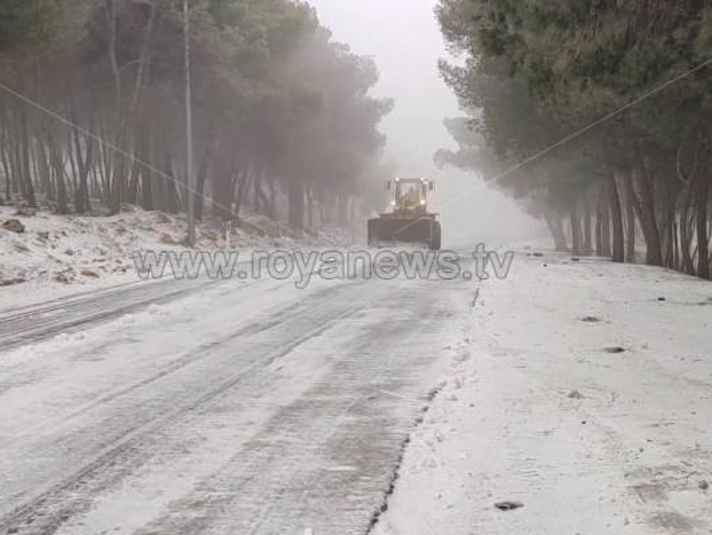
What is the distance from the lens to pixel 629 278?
16.7m

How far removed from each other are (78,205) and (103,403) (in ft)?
86.9

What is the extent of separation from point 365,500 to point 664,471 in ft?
5.37

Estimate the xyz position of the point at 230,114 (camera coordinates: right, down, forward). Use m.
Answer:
(-5.46, -6.64, 31.98)

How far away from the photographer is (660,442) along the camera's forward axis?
15.0 ft

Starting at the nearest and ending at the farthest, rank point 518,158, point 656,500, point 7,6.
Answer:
point 656,500 < point 7,6 < point 518,158

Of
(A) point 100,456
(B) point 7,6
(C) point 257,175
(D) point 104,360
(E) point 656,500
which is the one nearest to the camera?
(E) point 656,500

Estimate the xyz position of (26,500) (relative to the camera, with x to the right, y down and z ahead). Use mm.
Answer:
(-1671, 1180, 3693)

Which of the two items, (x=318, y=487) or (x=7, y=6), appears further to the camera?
(x=7, y=6)

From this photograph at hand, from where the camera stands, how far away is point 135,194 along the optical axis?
3168cm

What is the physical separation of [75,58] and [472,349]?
24636 millimetres

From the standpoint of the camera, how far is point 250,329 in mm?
9030

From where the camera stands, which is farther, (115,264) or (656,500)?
(115,264)

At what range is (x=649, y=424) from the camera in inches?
195

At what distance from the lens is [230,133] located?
3727cm

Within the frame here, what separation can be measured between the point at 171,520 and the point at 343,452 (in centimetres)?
127

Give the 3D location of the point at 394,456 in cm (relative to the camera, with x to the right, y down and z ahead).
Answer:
(23, 111, 437)

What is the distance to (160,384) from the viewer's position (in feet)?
20.4

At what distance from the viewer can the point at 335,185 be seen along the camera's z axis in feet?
179

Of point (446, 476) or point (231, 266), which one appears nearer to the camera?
point (446, 476)

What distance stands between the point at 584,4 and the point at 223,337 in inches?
218

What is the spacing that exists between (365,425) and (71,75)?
30.1m

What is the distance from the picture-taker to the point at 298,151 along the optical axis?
43.3 m
